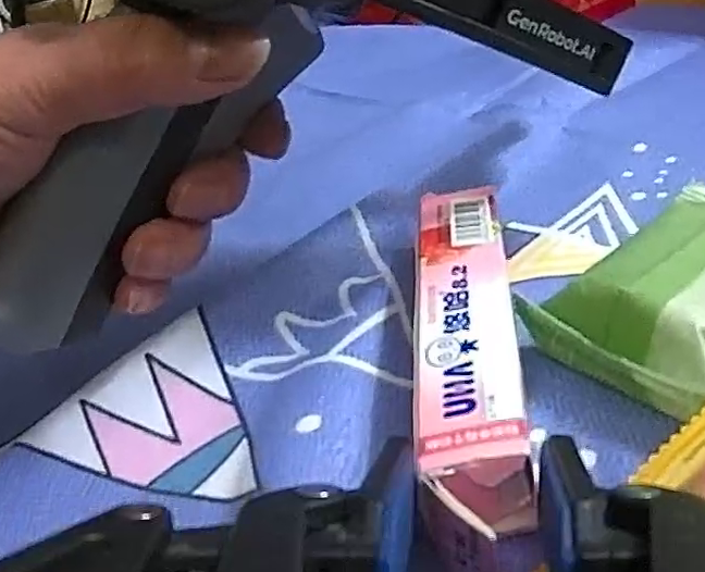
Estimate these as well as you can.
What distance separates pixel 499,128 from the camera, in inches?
12.5
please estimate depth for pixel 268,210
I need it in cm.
31.5
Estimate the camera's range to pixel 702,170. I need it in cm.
25.9
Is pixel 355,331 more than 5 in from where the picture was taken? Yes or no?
Yes.
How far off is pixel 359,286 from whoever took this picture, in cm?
24.3
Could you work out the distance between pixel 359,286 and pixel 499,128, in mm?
114
